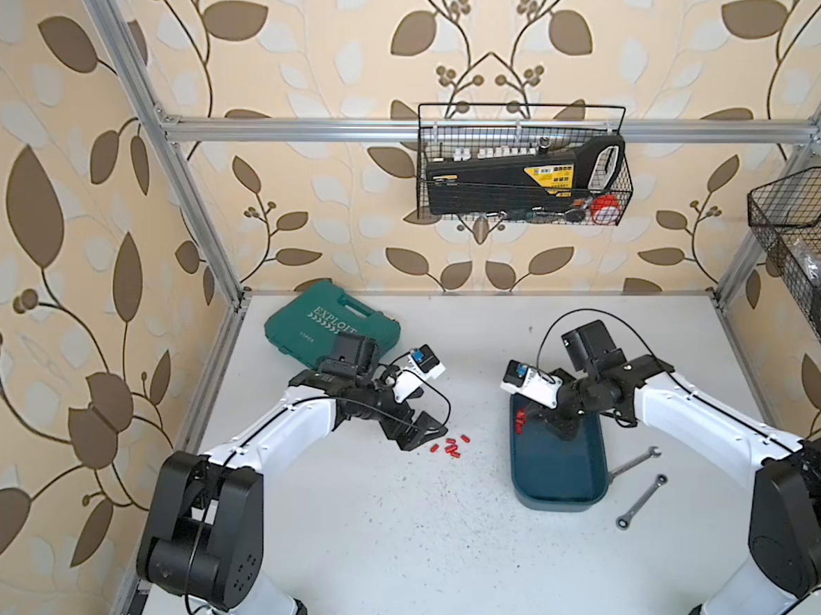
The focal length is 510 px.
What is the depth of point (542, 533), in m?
0.878
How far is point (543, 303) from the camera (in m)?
1.216
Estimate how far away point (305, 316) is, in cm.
112.1
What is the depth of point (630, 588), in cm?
83.0
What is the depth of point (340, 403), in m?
0.655
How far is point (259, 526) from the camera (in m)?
0.481
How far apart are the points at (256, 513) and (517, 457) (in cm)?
58.4
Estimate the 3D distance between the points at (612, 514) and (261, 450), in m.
0.637
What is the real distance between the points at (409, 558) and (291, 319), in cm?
56.3
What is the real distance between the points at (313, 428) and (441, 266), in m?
0.683
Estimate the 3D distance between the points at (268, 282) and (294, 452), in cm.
77.9
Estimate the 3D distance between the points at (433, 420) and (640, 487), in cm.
41.8
